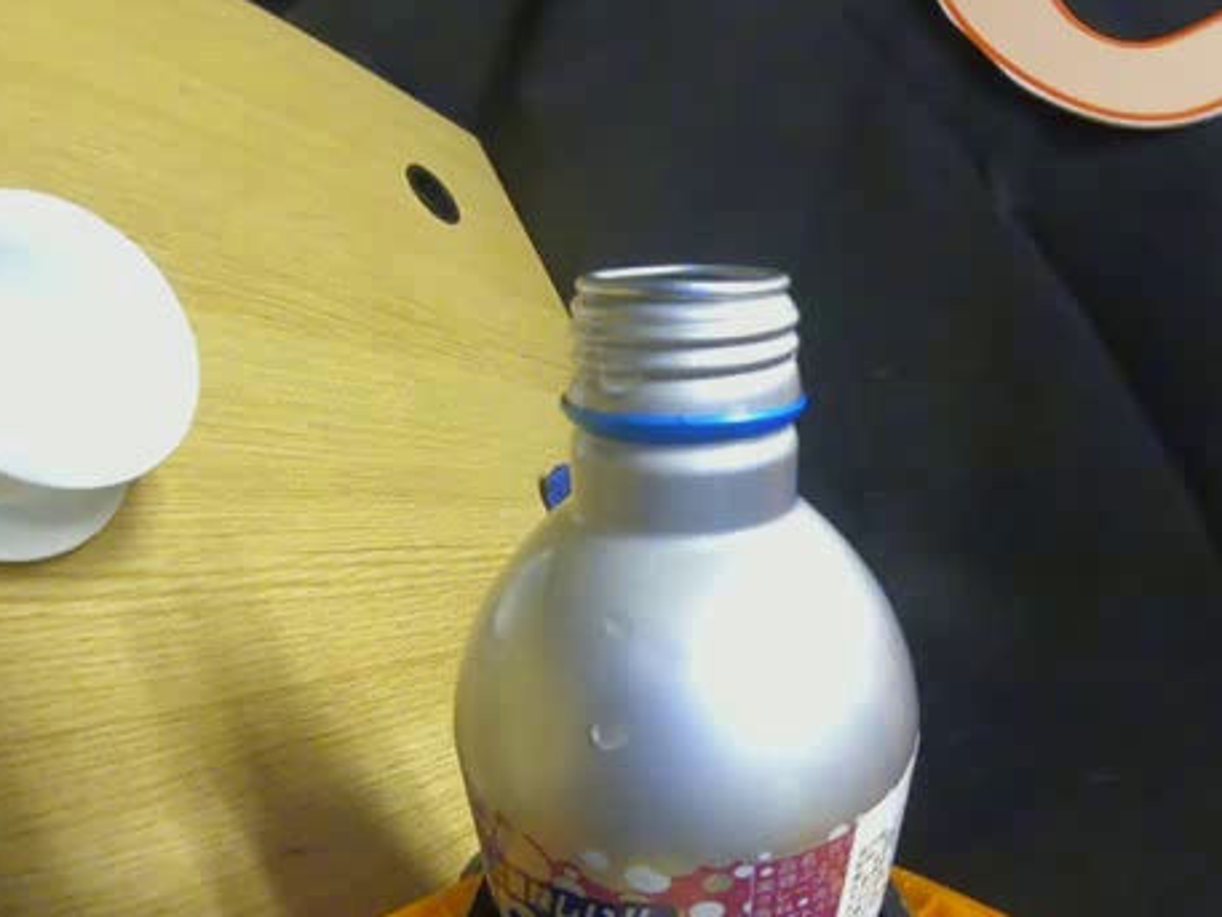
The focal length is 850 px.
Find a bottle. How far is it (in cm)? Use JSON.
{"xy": [688, 707], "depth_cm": 8.6}
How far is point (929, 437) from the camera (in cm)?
39.5
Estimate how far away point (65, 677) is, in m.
0.158
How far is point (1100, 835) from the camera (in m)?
0.357
